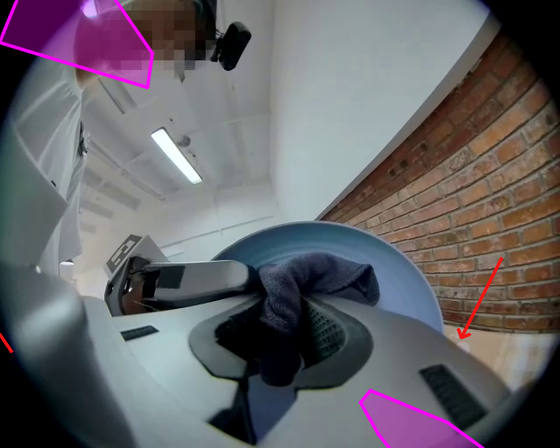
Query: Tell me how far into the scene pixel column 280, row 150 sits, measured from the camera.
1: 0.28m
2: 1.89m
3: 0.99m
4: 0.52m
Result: 2
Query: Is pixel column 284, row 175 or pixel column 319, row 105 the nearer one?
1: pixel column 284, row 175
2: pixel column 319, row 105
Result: 2
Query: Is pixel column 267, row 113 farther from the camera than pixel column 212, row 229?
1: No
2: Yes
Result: 1
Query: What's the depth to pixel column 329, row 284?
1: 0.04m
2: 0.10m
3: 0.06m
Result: 2
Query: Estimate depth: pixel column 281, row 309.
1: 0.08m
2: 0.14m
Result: 1
